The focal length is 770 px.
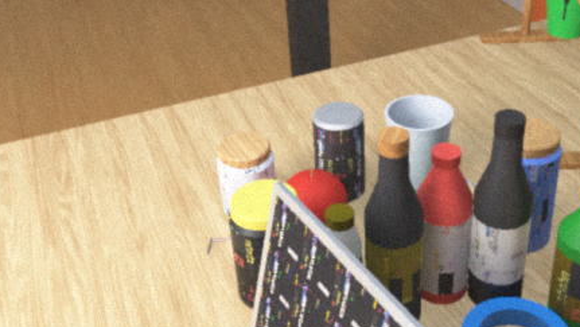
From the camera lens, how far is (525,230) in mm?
790

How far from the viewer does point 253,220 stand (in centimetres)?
79.6

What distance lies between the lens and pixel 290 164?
3.620 ft

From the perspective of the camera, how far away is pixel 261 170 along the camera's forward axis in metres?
0.959

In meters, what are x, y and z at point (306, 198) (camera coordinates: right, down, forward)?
(0.020, 0.041, 0.926)

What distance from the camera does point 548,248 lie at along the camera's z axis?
36.27 inches

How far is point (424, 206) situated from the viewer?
2.615 feet

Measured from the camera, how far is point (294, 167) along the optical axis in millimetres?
1097

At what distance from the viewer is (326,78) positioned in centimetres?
130.6

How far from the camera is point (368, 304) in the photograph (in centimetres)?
62.0
